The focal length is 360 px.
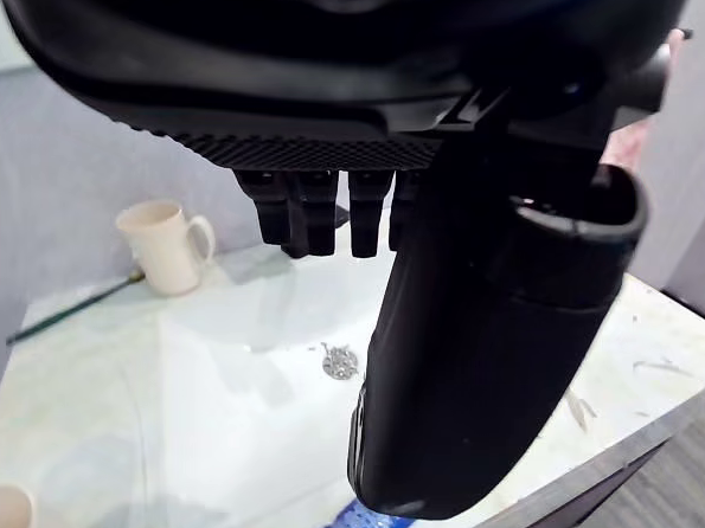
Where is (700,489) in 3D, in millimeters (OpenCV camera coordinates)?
(920, 596, 849)

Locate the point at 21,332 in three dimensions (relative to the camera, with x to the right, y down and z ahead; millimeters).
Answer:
(-447, 93, 500)

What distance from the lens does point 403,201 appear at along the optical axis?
0.370 ft

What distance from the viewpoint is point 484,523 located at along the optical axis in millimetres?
265

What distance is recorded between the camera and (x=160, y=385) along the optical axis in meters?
0.414

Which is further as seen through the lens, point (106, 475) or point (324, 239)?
point (106, 475)

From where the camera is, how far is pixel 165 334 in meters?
0.483

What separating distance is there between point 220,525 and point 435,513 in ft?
0.982

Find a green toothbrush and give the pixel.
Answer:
[72,310]

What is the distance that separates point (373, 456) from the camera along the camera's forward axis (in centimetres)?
7.7

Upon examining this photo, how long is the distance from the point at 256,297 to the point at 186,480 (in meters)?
0.257

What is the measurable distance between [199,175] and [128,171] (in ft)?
0.264

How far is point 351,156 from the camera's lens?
0.248 feet

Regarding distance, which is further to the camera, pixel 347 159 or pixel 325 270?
pixel 325 270

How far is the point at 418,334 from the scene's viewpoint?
0.198 feet

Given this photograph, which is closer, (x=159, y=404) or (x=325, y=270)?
(x=159, y=404)

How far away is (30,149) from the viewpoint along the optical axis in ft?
1.375

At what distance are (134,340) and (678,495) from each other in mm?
1296
